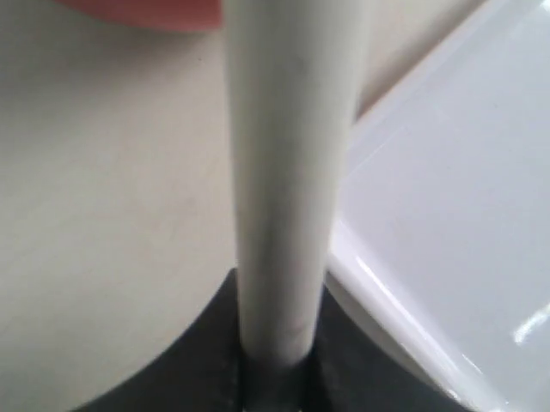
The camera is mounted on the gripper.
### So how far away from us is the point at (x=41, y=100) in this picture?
The point at (x=41, y=100) sits about 5.8 inches away.

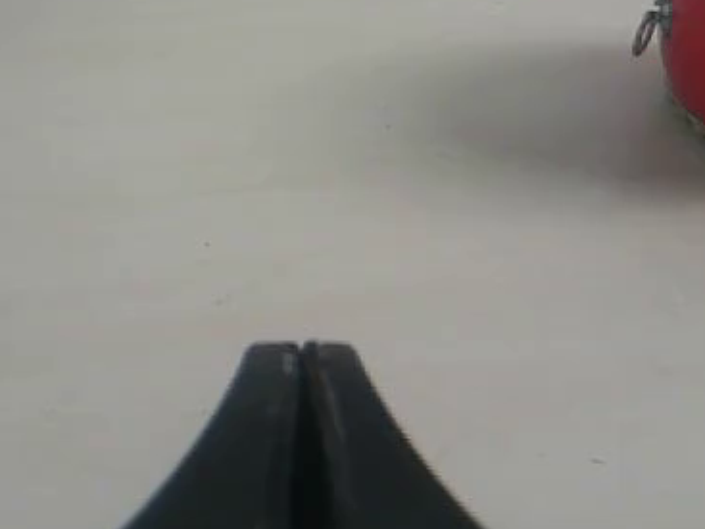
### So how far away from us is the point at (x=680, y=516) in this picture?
The point at (x=680, y=516) sits about 12.3 inches away.

